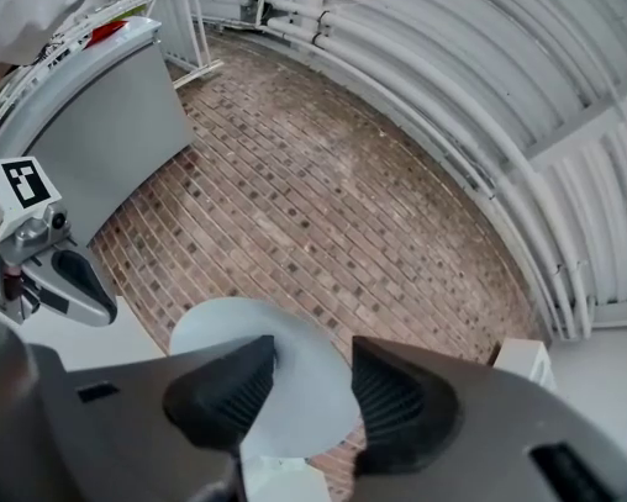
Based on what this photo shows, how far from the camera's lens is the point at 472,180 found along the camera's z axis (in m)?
1.017

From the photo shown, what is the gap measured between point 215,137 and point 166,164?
291mm

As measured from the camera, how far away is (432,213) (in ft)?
3.094

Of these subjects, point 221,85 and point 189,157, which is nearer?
point 189,157

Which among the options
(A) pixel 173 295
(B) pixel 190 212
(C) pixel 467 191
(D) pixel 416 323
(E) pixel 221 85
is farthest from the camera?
(C) pixel 467 191

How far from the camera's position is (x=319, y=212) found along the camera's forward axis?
0.821 meters

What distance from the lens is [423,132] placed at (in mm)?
1003

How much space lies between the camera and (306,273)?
76.6 centimetres

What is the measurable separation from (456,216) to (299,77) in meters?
1.413

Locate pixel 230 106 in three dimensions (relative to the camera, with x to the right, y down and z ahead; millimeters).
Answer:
(-490, -841, 856)

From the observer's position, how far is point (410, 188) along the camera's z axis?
946mm

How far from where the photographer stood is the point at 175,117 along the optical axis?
0.544m

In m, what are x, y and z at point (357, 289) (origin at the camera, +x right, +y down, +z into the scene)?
(0.190, 0.167, 0.791)

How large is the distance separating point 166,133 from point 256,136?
1.431ft

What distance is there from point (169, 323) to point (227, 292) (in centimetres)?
29.1

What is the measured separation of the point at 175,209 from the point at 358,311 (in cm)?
93.0

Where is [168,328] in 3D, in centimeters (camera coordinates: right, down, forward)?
(-59.4, 32.9, 62.5)

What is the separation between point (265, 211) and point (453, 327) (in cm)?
113.8

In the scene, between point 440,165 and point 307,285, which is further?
point 440,165

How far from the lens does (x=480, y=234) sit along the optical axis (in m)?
1.000

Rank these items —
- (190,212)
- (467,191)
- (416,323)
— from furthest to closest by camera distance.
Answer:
(467,191) → (416,323) → (190,212)

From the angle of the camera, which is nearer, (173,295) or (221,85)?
(173,295)

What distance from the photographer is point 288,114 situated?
90.4 centimetres
